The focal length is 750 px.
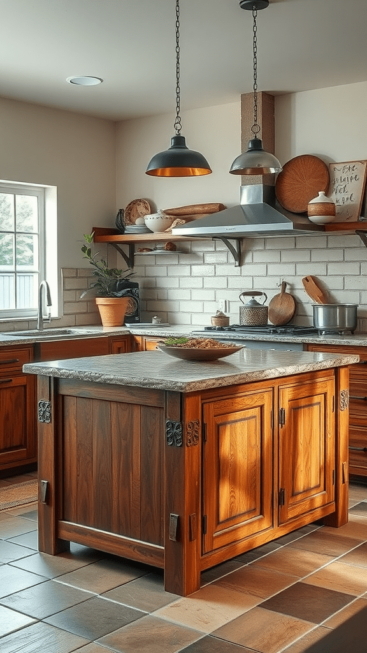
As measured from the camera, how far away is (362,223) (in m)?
4.95

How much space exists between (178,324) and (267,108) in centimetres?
192

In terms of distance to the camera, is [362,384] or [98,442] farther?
[362,384]

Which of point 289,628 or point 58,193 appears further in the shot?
point 58,193

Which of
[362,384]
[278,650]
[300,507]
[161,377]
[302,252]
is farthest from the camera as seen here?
[302,252]

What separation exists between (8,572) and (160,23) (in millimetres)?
2881

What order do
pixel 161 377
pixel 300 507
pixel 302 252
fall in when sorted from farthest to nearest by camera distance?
pixel 302 252 → pixel 300 507 → pixel 161 377

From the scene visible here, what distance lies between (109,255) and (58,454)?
3.46m

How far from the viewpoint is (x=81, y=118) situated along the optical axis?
6.33m

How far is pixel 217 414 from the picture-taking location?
3.13 metres

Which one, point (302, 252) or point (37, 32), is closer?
point (37, 32)

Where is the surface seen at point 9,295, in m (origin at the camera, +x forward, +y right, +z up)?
(5.90, -1.37, 0.24)

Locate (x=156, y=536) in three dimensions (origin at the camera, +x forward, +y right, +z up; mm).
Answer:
(3113, -112, -870)

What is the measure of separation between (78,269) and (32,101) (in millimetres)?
1408

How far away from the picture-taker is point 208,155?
609cm

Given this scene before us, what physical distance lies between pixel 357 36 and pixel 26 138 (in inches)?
107

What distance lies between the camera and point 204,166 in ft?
11.9

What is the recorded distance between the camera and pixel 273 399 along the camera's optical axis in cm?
346

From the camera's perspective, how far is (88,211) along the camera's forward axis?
6.43 m

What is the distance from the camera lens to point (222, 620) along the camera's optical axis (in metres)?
2.77

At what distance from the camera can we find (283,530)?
11.7ft

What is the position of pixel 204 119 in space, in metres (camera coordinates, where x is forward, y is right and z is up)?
(6.09, 0.17, 1.68)

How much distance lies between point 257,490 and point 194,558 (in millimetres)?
509
